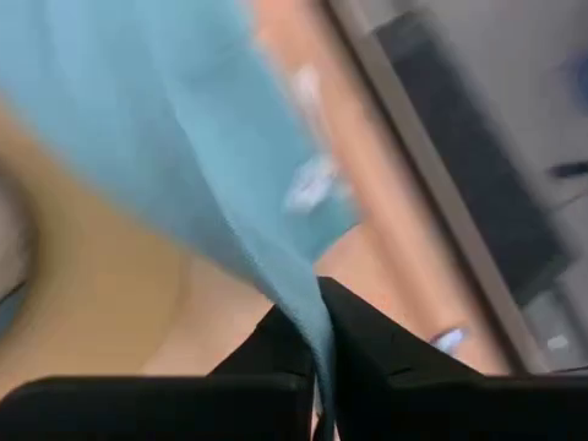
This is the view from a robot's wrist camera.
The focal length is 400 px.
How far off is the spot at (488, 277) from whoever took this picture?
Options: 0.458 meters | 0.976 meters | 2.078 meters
0.458 meters
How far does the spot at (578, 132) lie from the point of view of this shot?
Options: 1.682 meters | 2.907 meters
1.682 meters
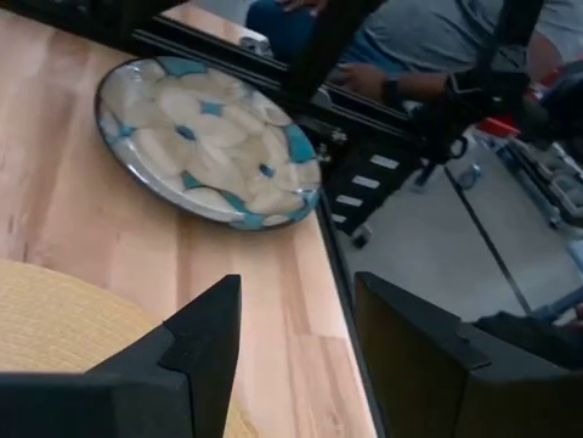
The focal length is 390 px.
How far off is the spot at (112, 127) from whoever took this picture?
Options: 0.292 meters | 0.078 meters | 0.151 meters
0.292 meters
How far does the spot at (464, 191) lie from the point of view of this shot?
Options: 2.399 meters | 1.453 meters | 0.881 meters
2.399 meters
